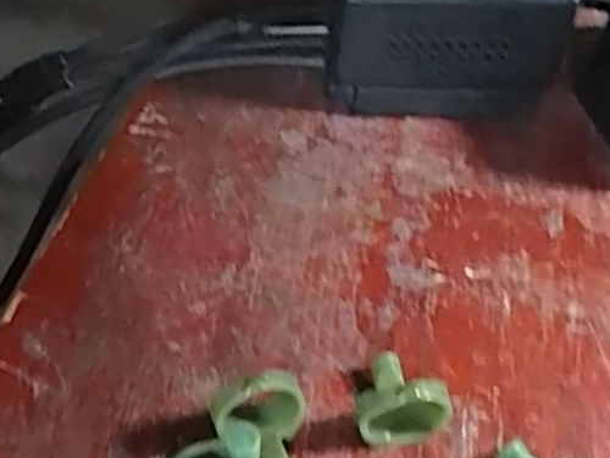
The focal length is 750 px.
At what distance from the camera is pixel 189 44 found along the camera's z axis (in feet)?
0.911

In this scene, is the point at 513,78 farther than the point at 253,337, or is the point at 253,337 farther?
the point at 513,78

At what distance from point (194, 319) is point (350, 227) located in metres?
0.059

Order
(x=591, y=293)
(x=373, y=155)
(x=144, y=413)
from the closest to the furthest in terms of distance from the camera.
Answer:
(x=144, y=413) < (x=591, y=293) < (x=373, y=155)

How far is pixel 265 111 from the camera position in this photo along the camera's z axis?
0.275 meters

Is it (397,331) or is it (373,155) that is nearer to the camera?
(397,331)

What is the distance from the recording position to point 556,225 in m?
0.244

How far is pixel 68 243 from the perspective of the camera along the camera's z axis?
0.237 metres

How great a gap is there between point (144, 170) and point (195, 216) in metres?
0.028

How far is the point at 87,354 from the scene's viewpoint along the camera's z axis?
21.2 cm

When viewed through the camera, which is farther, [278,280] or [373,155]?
[373,155]

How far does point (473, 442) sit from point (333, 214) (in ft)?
0.284

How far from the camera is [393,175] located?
0.258 m

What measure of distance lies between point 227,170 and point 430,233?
0.235ft

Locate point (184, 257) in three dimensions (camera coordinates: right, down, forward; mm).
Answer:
(-38, 9, 235)

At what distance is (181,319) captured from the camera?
22.0 cm

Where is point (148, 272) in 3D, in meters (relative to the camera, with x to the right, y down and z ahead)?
(-0.049, 0.014, 0.232)

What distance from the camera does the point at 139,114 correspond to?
27.3 cm

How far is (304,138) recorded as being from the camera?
0.267m

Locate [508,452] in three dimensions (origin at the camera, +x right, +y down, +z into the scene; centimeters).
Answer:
(5.2, 5.7, 18.8)

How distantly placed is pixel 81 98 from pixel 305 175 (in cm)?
9.6

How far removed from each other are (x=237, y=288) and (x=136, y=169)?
0.063 metres

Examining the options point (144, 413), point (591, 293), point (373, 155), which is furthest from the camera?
point (373, 155)
